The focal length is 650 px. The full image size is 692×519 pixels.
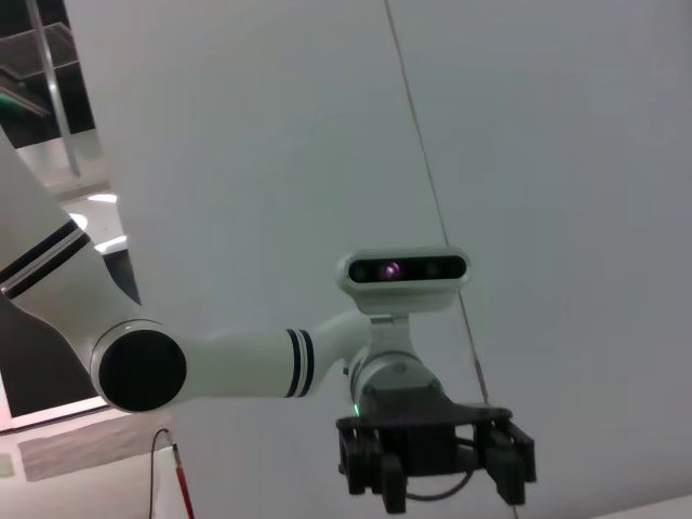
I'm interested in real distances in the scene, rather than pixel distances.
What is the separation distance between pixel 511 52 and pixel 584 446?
1.659 ft

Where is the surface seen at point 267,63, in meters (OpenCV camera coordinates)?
(-0.112, -0.260, 0.862)

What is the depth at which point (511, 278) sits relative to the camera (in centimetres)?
83.7

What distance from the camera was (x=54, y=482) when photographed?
2.631 meters

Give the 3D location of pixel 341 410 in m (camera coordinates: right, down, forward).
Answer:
(-0.016, 0.188, 0.826)

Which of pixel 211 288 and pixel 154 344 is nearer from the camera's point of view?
pixel 154 344

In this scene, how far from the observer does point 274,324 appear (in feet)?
2.809

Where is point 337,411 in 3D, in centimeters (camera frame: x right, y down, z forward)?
(-2.0, 18.9, 82.6)

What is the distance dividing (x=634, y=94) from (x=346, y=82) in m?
0.364

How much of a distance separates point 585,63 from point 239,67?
1.459 feet

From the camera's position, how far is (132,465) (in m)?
2.590

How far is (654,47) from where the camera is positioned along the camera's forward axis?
0.834 m

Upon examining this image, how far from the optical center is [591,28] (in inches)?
33.04

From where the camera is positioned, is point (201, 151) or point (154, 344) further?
point (201, 151)

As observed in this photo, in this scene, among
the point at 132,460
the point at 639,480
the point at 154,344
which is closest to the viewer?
the point at 154,344

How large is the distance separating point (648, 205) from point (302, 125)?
17.75 inches

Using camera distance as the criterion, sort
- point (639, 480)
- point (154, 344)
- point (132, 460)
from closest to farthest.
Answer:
1. point (154, 344)
2. point (639, 480)
3. point (132, 460)

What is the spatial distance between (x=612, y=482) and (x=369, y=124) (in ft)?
1.779

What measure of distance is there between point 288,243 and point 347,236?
79 millimetres

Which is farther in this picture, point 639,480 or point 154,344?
point 639,480

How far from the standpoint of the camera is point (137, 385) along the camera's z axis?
48.4cm

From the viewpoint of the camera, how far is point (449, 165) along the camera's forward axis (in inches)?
33.30

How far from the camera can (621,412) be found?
82.1 centimetres
